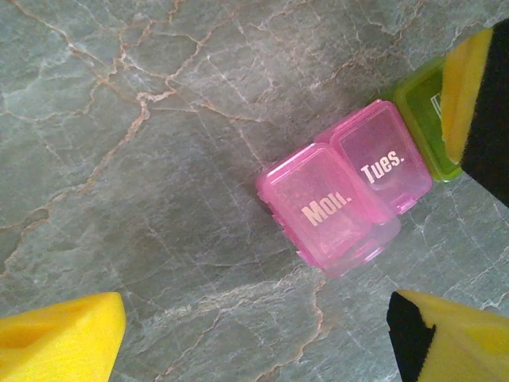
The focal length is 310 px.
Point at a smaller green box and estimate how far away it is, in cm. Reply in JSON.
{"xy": [420, 119], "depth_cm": 11.3}
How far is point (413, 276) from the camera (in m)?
0.15
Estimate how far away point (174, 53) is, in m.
0.12
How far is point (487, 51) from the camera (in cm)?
7.4
